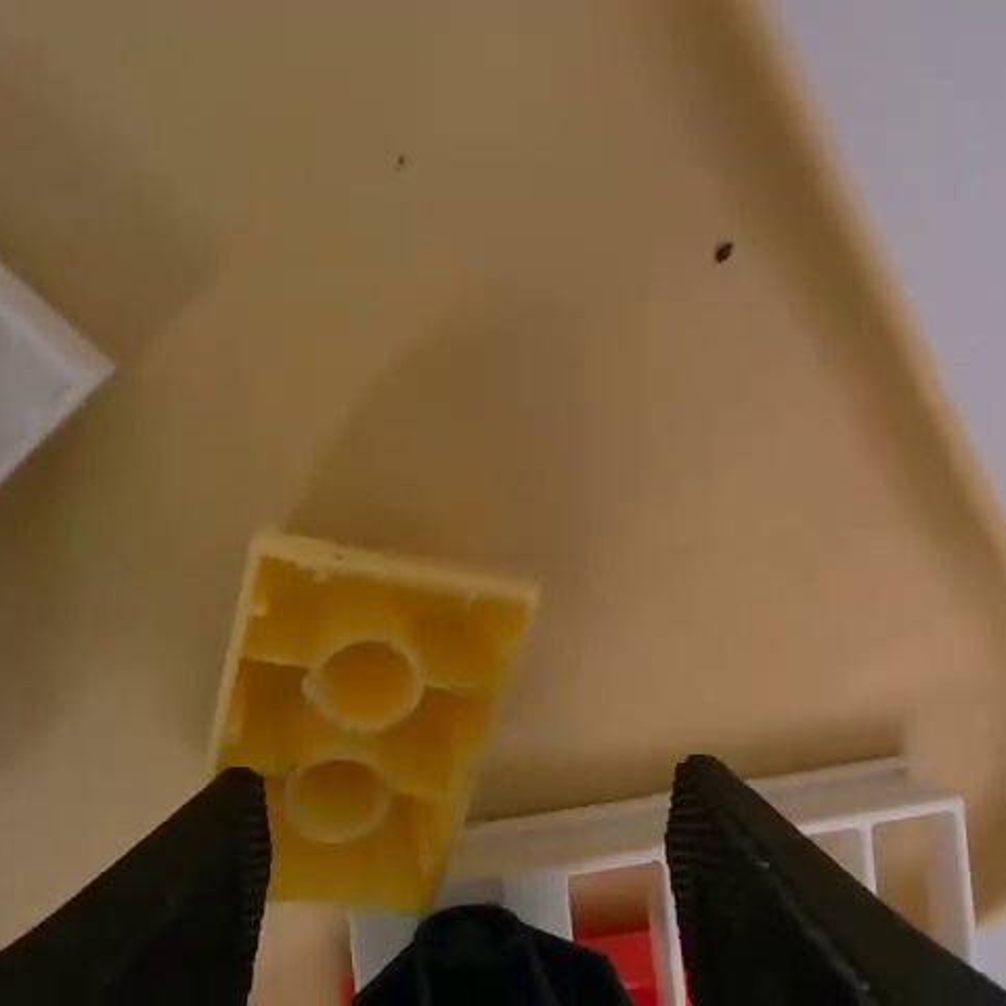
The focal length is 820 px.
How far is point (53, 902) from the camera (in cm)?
12.4
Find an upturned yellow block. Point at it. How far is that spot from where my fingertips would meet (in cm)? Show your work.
Where the fingertips would meet: at (472, 808), depth ≈ 9.5 cm
Upturned yellow block: at (382, 747), depth ≈ 9.8 cm
Forward = object depth − fingertip depth = 9.8 − 9.5 = 0.3 cm
Right of the fingertips ≈ -1.1 cm
Down from the fingertips ≈ -0.6 cm
Distance = √(forward² + right² + down²) = √(0.3² + (-1.1)² + (-0.6)²) = 1.3 cm
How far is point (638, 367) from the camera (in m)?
0.11
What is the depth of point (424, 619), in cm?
9.6
